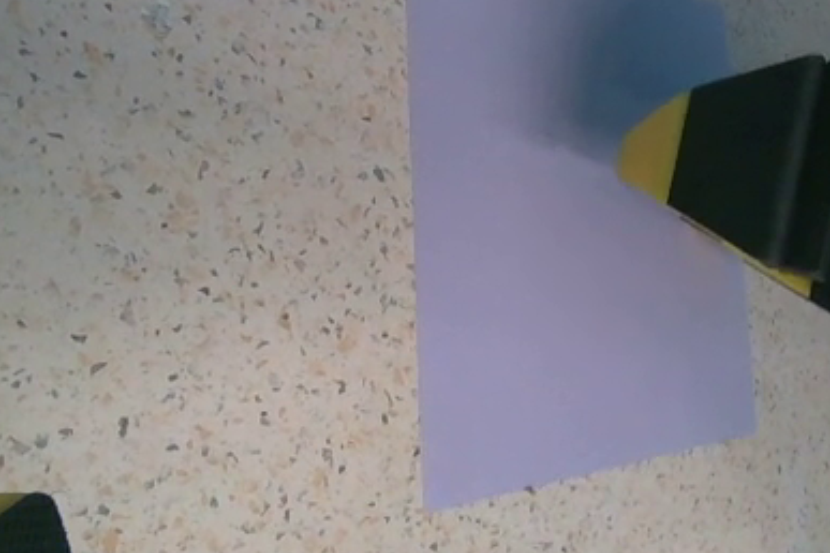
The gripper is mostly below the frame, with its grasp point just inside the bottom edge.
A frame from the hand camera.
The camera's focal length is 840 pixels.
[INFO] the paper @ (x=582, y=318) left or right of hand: Right.
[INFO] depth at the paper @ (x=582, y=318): 29.7 cm.
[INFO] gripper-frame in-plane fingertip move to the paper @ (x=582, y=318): Right by 4.2 cm / down by 8.9 cm.
